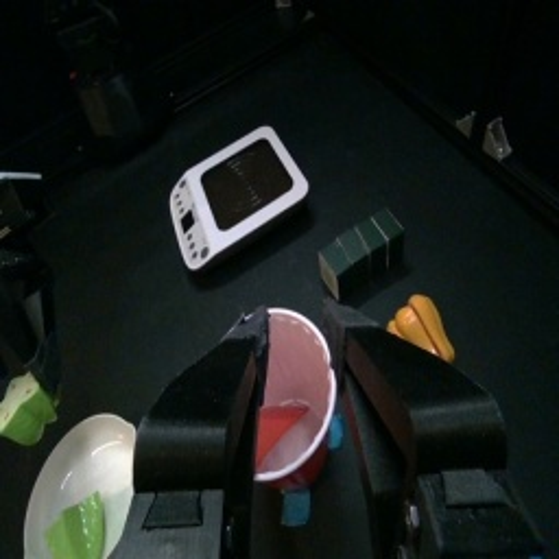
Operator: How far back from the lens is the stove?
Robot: approximately 50.8 centimeters
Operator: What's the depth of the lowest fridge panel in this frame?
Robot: I don't see the lowest fridge panel anywhere in the frame.
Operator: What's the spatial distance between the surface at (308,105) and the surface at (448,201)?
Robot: approximately 30.8 centimeters
